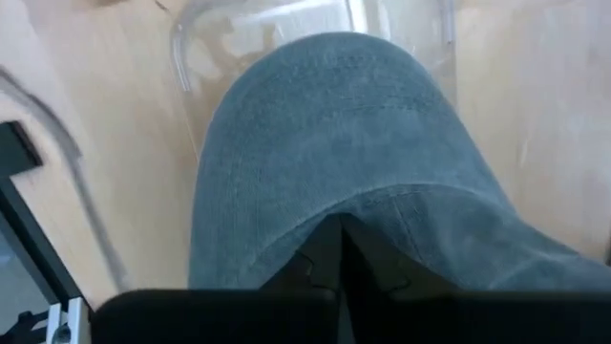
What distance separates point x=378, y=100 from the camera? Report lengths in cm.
I'd estimate 13.1 centimeters.

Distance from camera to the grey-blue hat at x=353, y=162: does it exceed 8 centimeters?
yes

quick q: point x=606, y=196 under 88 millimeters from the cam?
no

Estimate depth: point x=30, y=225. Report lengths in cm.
It's 17.2 centimeters away.

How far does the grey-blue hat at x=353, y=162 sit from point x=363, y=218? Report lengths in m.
Straight line: 0.022 meters.

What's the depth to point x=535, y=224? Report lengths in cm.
Depth: 21.8 centimeters.

